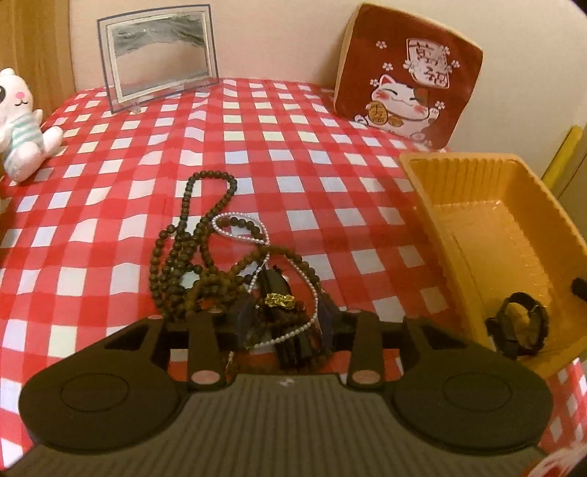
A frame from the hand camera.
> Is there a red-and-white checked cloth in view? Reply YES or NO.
YES.
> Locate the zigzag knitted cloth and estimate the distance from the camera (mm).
I don't see a zigzag knitted cloth.
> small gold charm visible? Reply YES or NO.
YES.
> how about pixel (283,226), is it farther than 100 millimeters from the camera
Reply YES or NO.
YES.
